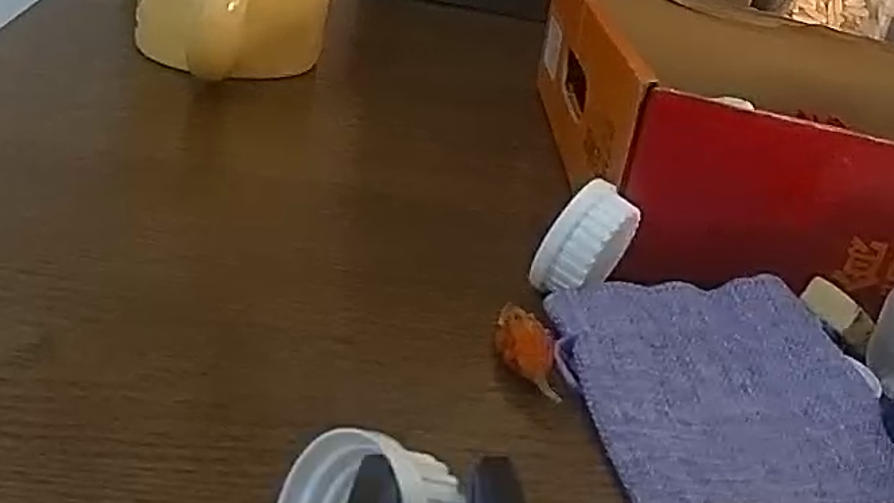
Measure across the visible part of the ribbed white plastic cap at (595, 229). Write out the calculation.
True size ≈ 3.6 cm
Endpoints: (551, 290), (620, 195)
Size in pixels = √((620 - 551)² + (290 - 195)²) = 117 px
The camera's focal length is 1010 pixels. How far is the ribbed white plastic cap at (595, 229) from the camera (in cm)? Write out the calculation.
Depth = focal length × true size / size in pixels = 1010 × 3.6 / 117 = 31.1 cm
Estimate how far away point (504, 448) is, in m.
0.26
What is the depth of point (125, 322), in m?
0.27
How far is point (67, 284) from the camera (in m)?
0.28
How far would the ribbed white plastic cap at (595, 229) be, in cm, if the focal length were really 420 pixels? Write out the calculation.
Depth = focal length × true size / size in pixels = 420 × 3.6 / 117 = 12.9 cm
